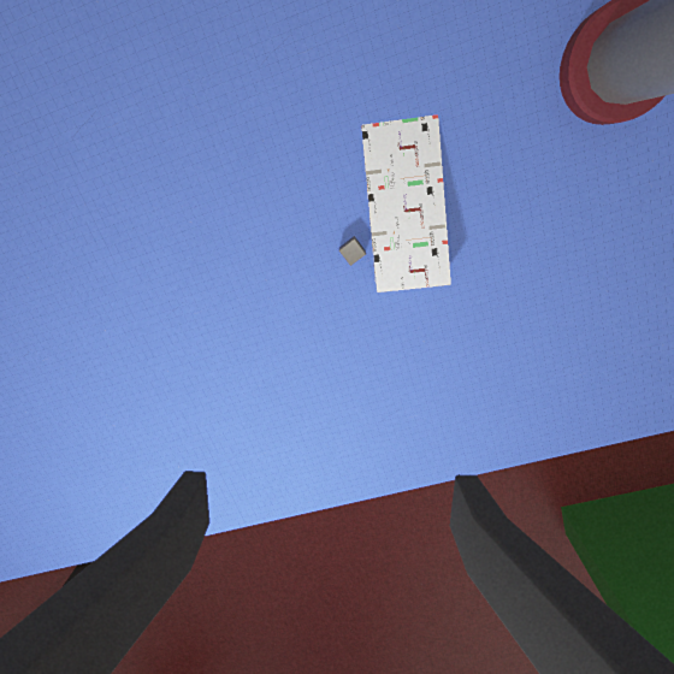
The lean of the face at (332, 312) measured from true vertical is 90 degrees.
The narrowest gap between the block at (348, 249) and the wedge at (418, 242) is 0.7 cm.
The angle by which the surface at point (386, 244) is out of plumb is 75 degrees.
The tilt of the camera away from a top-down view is 21 degrees.
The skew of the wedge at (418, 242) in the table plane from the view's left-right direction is 83 degrees.
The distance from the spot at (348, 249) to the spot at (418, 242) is 6.5 cm.
